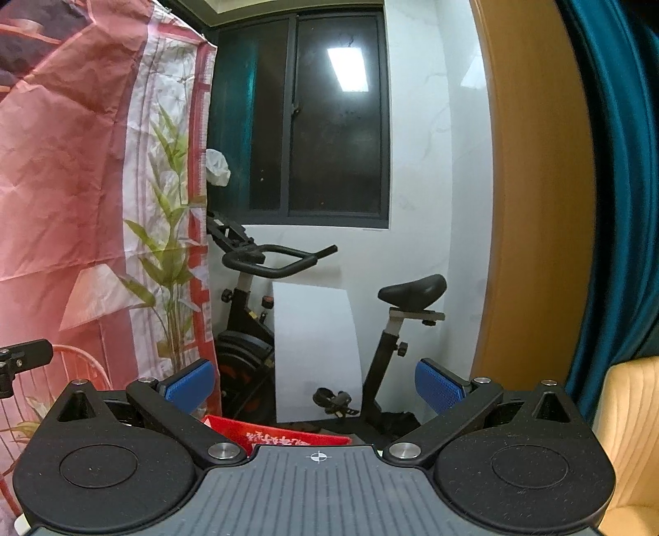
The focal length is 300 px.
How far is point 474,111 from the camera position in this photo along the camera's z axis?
78.4cm

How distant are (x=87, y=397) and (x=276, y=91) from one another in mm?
1770

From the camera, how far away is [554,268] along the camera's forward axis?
62.0 cm

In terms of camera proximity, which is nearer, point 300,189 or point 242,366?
point 242,366

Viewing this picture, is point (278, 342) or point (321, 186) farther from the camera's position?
point (321, 186)

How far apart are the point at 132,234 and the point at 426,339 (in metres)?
1.242

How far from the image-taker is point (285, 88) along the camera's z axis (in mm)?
1406

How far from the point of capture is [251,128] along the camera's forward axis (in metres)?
1.517

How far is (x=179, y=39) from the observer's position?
2.188ft

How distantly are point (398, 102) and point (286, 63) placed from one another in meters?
0.711

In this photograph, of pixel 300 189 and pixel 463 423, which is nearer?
pixel 463 423

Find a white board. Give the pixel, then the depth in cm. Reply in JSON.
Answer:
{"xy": [314, 351], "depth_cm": 115.5}

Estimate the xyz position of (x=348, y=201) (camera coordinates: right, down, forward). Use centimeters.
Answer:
(16.4, -42.6, 144.9)

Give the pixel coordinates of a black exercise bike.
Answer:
[263,264]

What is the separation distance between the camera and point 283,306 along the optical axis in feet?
3.842

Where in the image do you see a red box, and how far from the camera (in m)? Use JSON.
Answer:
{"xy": [284, 437], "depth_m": 0.575}

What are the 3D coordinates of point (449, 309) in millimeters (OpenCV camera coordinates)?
(558, 82, 1185)

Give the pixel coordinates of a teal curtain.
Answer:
(626,205)

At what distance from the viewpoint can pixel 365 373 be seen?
1.346 metres

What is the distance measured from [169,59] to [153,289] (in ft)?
2.323

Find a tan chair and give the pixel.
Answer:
[630, 432]

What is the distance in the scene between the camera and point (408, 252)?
1299mm
